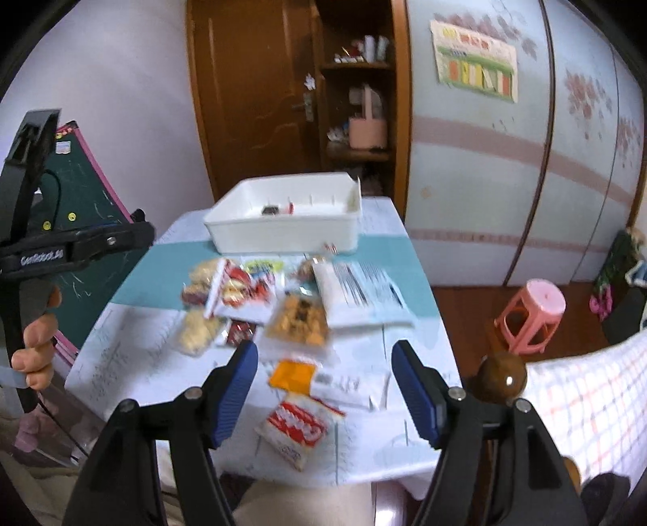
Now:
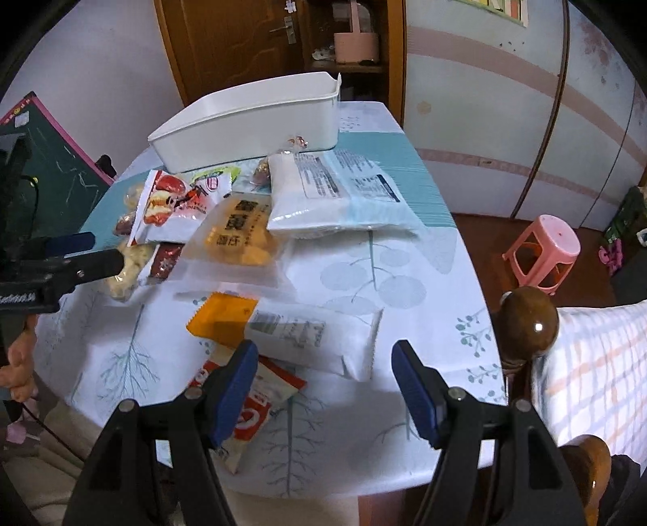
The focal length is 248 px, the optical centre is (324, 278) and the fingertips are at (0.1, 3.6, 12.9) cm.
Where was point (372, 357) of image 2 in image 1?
[386, 397]
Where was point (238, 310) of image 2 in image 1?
[304, 371]
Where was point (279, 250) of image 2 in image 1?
[329, 336]
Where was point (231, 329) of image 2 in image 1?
[301, 384]
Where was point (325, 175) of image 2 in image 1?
[357, 287]
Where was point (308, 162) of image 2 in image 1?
[344, 274]
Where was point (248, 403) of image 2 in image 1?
[313, 424]
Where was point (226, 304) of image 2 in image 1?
[295, 367]
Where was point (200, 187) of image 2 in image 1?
[263, 281]
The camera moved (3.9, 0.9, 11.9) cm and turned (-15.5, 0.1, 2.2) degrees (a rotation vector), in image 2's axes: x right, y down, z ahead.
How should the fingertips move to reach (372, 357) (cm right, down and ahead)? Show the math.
Match in image 1: (386, 397)
Lens distortion: too large to triangulate
Depth ≈ 14.1 cm
Right of the camera ≈ 2.9 cm
Down from the camera ≈ 4.7 cm
From the fingertips = (right, down, depth) − fingertips = (2.9, 4.7, 14.1) − (0.1, 3.6, 12.9) = (2.8, 1.1, 1.2) cm
Would closing now pinch that exact spot? maybe
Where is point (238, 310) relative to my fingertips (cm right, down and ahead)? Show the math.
Match in image 1: (304, 371)
Lens distortion: small
Corrected for the turn = (304, 371) rotated by (15.5, -0.1, -2.2) degrees = (307, 301)
Disparity in x = 307 − 238 = 69 px
Pixels from centre = 307 − 324 = -17 px
Depth = (focal length × move right − pixels from centre × move ahead) / disparity = (248 × 3.9 − (-17) × 11.9) / 69 = (967.2 − (-202.3)) / 69 = 1169.5 / 69 = 16.9 cm
Right of the camera ≈ -6.2 cm
Down from the camera ≈ 2.3 cm
From the fingertips = (right, down, depth) − fingertips = (-6.2, 2.3, 16.9) − (0.1, 3.6, 12.9) = (-6.3, -1.3, 4.0) cm
Would closing now pinch that exact spot? no
